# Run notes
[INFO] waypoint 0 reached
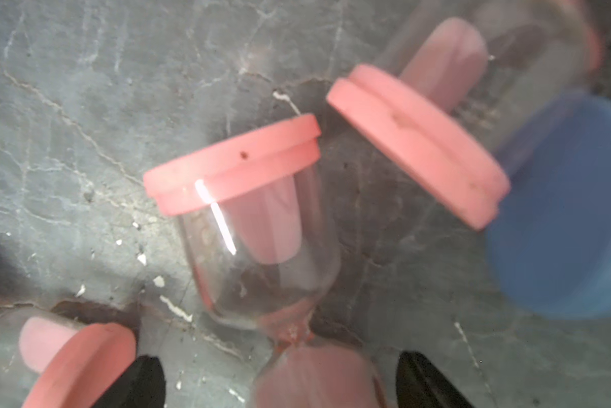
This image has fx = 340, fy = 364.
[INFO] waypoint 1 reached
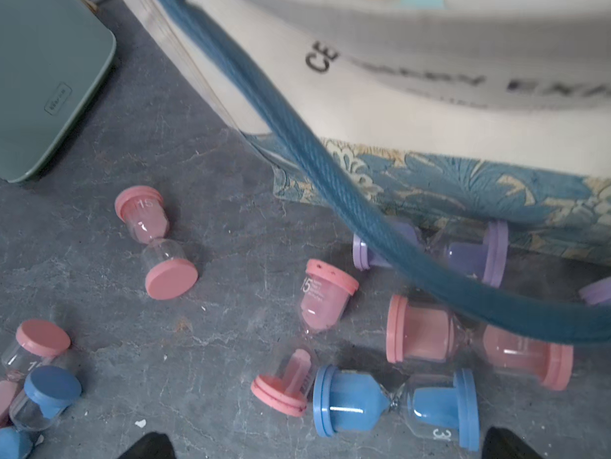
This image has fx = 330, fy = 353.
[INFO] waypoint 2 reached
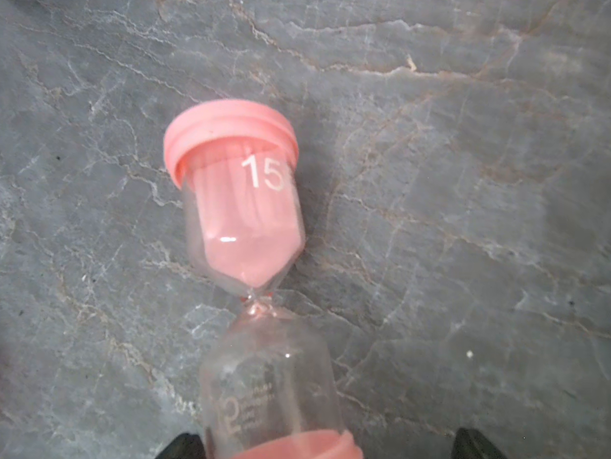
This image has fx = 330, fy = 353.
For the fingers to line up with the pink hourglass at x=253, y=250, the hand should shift 0.023 m left.
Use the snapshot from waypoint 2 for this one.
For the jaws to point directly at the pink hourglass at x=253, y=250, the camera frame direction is up.
